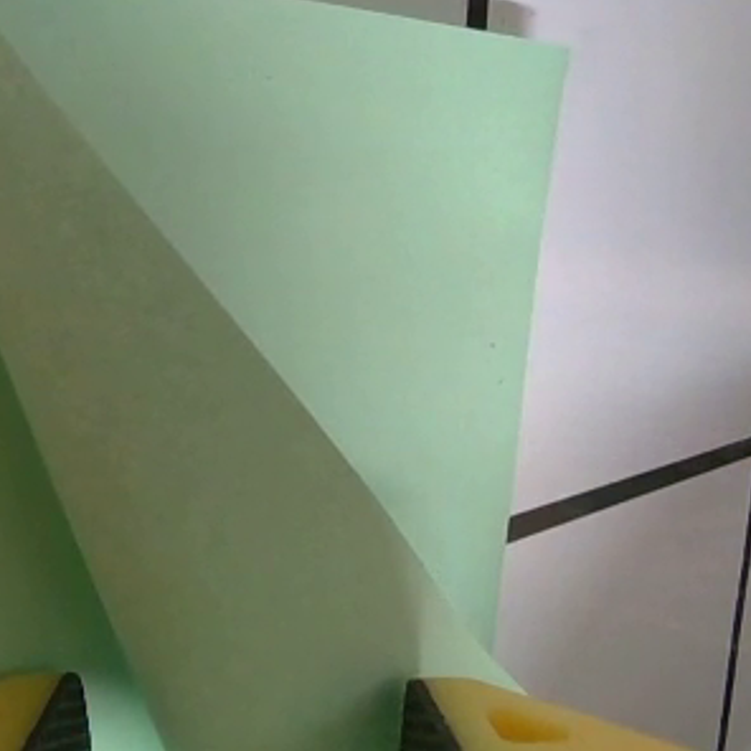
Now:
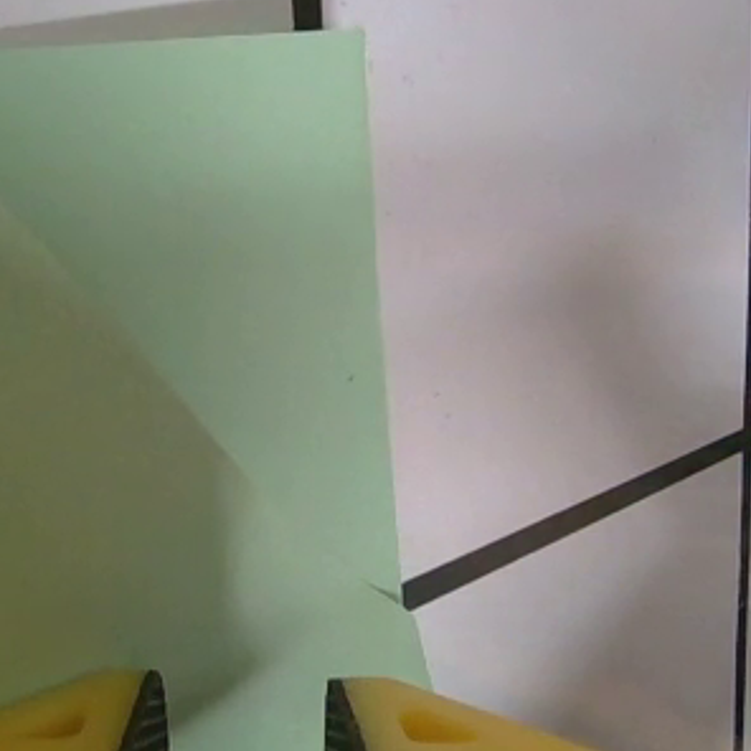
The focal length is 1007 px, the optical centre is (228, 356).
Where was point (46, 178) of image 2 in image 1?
[277, 127]
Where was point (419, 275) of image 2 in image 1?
[532, 255]
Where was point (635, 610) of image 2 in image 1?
[659, 583]
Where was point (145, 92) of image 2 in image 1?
[355, 66]
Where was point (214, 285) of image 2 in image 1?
[383, 238]
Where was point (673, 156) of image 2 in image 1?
[731, 182]
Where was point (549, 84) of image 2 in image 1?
[645, 105]
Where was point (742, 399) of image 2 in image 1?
out of view
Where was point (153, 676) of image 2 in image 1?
on the gripper
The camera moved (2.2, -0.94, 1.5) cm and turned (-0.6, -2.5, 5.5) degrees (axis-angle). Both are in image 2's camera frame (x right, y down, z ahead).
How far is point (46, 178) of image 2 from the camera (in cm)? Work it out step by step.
Same point in image 1: (277, 127)
Lens distortion: small
Corrected for the turn = (277, 127) rotated by (0.6, 2.5, -5.5) degrees = (298, 110)
Disparity in x = 298 - 46 = 252 px
Pixels from centre = 298 - 228 = 70 px
Depth = (focal length × move right - pixels from centre × move ahead) / disparity = (1007 × 2.2 - 70 × 1.5) / 252 = (2215.4 - 105) / 252 = 2110.4 / 252 = 8.4 cm
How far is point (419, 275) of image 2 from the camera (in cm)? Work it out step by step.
Same point in image 1: (532, 255)
Lens distortion: small
Corrected for the turn = (532, 255) rotated by (0.6, 2.5, -5.5) degrees = (569, 212)
Disparity in x = 569 - 419 = 150 px
Pixels from centre = 569 - 228 = 341 px
Depth = (focal length × move right - pixels from centre × move ahead) / disparity = (1007 × 2.2 - 341 × 1.5) / 150 = (2215.4 - 511.5) / 150 = 1703.9 / 150 = 11.4 cm
